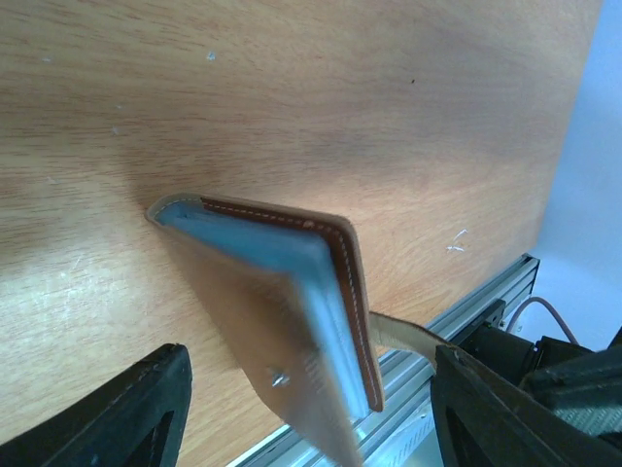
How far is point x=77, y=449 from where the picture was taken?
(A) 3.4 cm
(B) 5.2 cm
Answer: B
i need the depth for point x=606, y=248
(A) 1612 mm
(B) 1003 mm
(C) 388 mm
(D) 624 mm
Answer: D
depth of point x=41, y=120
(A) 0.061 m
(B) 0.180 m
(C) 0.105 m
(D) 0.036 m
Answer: C
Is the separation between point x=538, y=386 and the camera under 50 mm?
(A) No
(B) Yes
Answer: A
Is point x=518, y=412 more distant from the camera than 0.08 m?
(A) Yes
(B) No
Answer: B
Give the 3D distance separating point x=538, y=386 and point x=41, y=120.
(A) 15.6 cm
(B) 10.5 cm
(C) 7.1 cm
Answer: A
